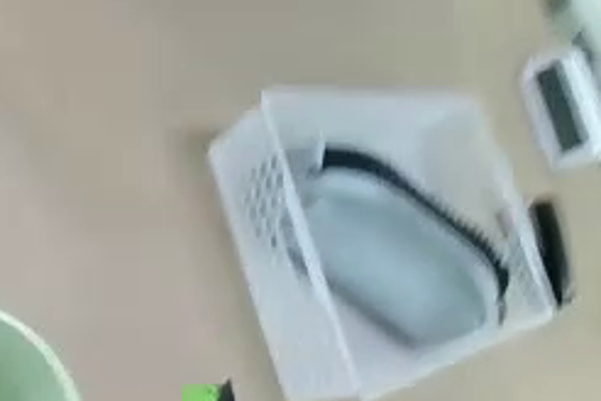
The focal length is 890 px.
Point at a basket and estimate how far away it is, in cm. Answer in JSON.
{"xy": [331, 355], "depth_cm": 55.1}
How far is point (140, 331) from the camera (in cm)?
51.5
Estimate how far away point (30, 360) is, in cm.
29.5
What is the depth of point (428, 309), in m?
0.60
